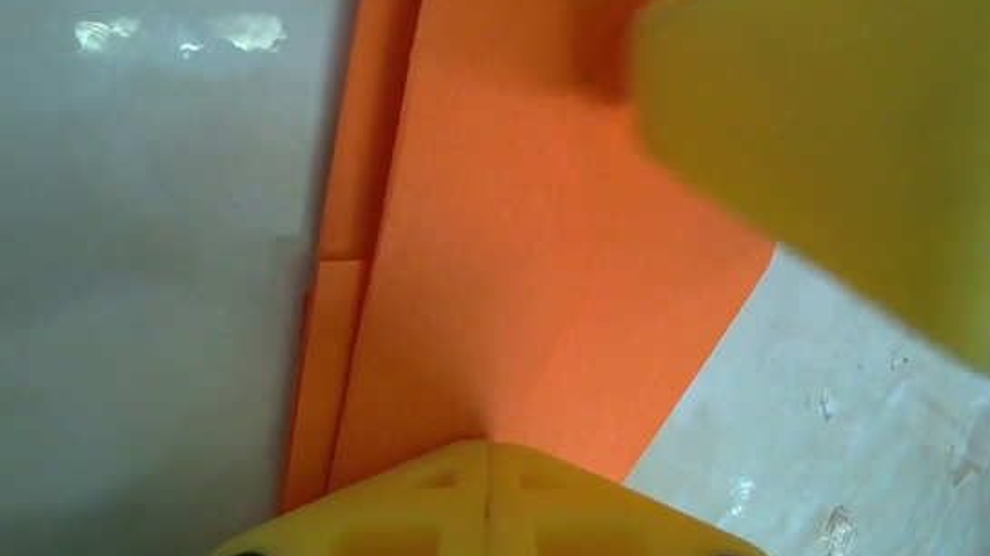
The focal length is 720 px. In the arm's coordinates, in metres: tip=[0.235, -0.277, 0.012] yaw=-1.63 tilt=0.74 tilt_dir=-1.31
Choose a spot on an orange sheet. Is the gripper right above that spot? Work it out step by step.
Orange sheet: pixel (553, 286)
Spot straight below the gripper: (482, 475)
Error right in the picture: about 0.010 m
Error up in the picture: about 0.025 m
Picture right, in the arm's axes = (cos(yaw), sin(yaw)) = (cos(-1.63), sin(-1.63)) = (-0.059, -0.998)
Picture up, in the arm's axes = (-sin(yaw), cos(yaw)) = (0.998, -0.059)
Move = error right * picture right + error up * picture up = 0.010 * (-0.059, -0.998) + 0.025 * (0.998, -0.059) = (0.024, -0.011) m
Goal = tip + move = (0.235, -0.277) + (0.024, -0.011) = (0.259, -0.288) m
Distance to move = sqrt(0.024^2 + (-0.011)^2) = 0.026 m
Lined up (within 0.02 m)? 0.026 >= 0.02, so no
